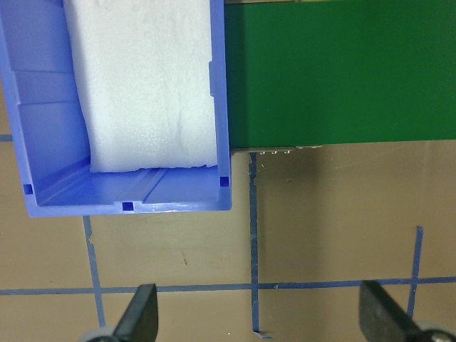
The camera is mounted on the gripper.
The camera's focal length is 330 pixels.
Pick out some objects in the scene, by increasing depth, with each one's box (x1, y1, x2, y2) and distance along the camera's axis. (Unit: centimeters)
- blue plastic bin: [0, 0, 232, 217]; 34.7 cm
- green board: [225, 0, 456, 148]; 35.3 cm
- white foam sheet: [64, 0, 217, 172]; 38.9 cm

